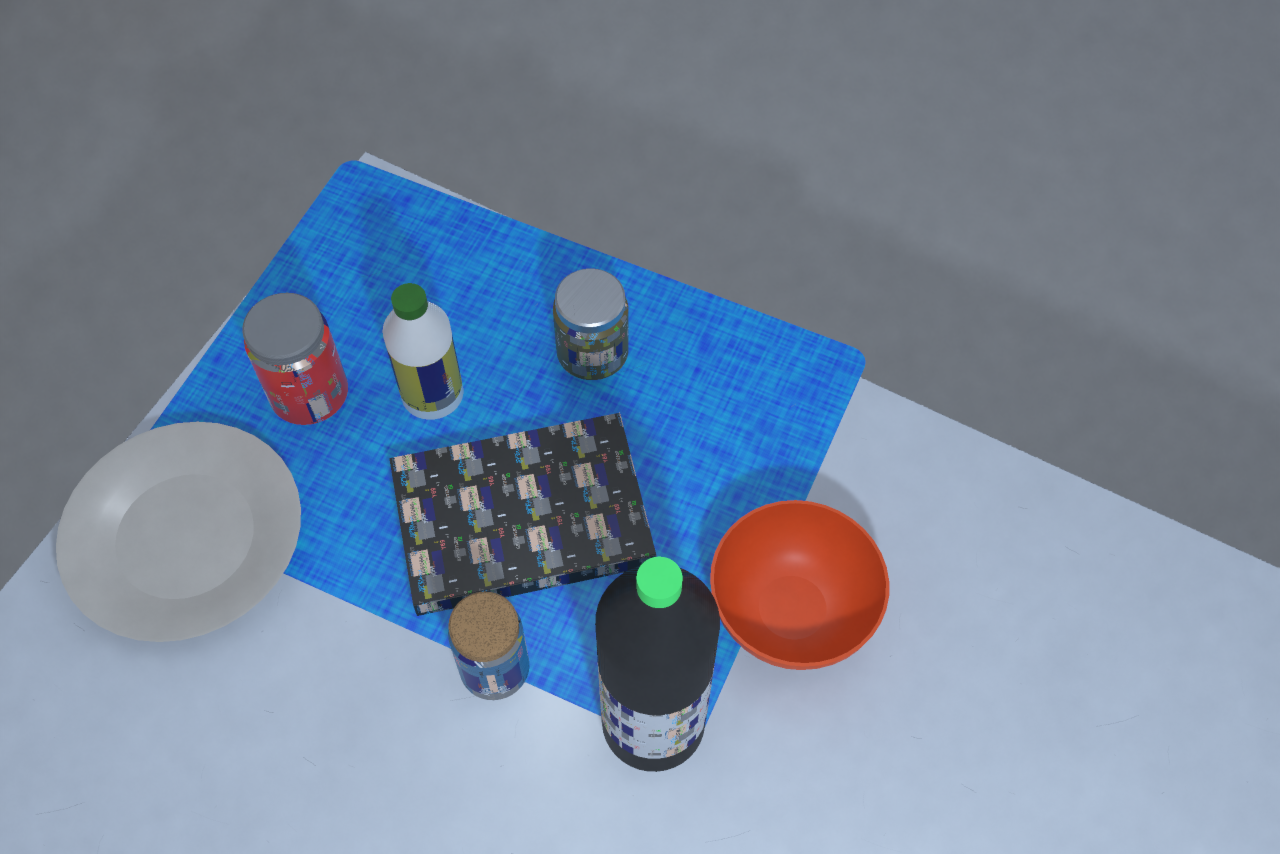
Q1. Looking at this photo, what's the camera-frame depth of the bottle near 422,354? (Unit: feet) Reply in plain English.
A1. It's 4.0ft away.

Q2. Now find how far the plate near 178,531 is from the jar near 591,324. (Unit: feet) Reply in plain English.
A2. 1.4ft

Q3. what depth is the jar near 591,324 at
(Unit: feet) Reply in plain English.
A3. 4.1ft, roughly.

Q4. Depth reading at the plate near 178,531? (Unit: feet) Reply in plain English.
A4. Estimated at 4.1ft.

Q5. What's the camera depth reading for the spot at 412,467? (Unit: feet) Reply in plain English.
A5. Depth: 4.2ft.

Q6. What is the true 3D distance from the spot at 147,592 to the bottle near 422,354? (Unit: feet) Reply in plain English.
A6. Estimated: 1.1ft.

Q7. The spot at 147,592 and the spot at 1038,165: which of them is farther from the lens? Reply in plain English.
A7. The spot at 1038,165.

